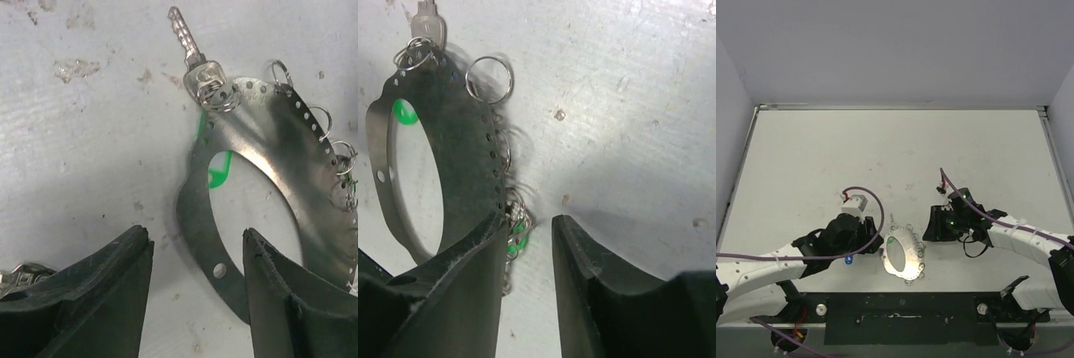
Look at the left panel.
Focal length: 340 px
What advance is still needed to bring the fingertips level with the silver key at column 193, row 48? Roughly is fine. 10 cm along the approach axis.
